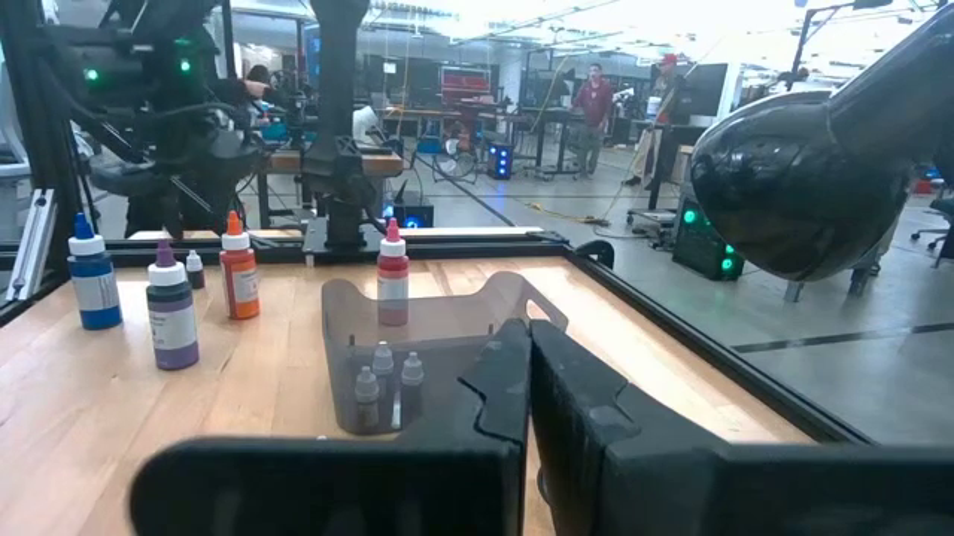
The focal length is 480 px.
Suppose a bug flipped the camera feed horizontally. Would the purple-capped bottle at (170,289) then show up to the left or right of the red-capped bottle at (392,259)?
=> Right
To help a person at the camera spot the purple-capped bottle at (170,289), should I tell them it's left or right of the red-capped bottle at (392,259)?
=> Left
